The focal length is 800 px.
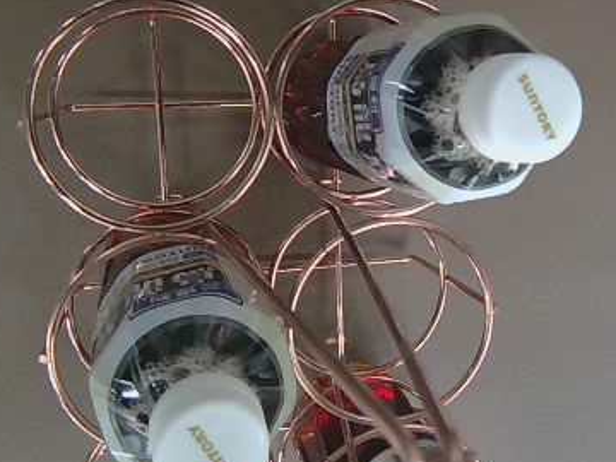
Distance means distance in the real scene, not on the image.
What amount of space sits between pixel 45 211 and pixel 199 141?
0.084 meters

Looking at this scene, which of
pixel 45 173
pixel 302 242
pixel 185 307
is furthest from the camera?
pixel 302 242

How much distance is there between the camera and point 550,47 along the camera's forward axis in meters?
0.421

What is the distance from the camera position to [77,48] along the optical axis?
1.319ft

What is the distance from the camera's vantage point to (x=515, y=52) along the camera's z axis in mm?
227

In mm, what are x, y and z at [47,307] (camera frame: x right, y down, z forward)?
(-134, 39, 428)

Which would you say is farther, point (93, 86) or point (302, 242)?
point (302, 242)

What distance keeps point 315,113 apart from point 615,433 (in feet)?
0.934

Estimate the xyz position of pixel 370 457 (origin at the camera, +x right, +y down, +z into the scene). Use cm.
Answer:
(2.9, 10.2, 36.5)

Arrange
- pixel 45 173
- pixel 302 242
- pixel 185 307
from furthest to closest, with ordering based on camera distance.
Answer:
pixel 302 242 → pixel 45 173 → pixel 185 307

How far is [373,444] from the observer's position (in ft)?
1.224

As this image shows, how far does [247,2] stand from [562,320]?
0.251m

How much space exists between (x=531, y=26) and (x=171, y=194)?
0.212 m

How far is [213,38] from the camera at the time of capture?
406 mm

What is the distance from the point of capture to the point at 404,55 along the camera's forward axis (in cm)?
24.9

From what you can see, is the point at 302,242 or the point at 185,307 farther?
the point at 302,242

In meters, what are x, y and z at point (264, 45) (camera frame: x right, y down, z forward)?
(-0.022, -0.095, 0.409)

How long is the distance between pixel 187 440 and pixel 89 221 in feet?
0.746

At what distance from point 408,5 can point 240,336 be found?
0.228 meters

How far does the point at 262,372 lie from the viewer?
25.1 centimetres

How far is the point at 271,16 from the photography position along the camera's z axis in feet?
1.331

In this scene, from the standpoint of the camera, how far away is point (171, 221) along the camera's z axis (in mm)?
416

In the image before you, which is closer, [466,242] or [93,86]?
[93,86]
